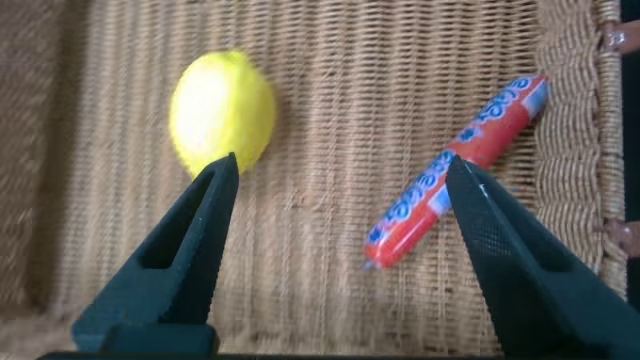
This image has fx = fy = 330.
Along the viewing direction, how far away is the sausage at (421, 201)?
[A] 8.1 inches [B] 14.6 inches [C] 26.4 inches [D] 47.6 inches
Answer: [A]
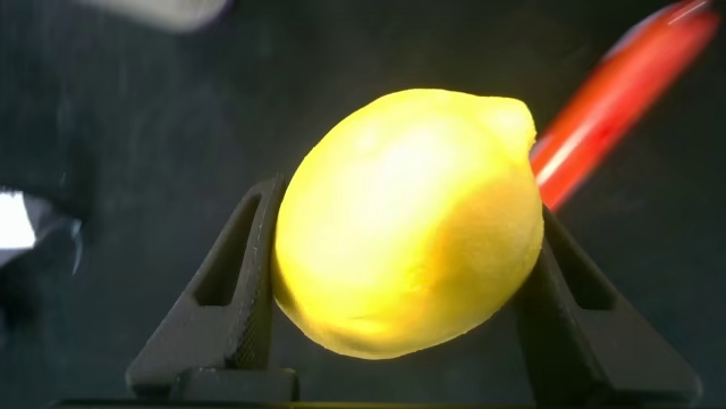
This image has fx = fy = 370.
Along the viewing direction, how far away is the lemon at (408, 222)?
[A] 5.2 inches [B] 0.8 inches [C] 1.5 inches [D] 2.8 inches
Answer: [D]
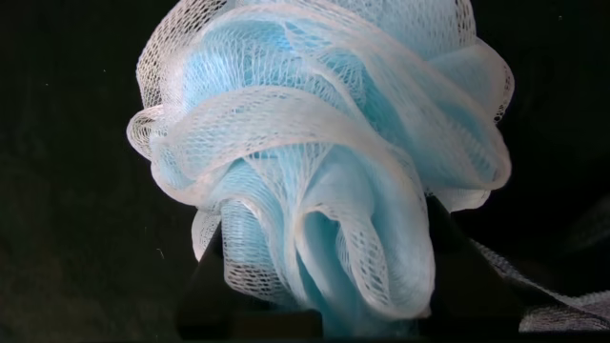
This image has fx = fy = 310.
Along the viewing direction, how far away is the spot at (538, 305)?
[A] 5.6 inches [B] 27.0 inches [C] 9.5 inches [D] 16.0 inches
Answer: [A]
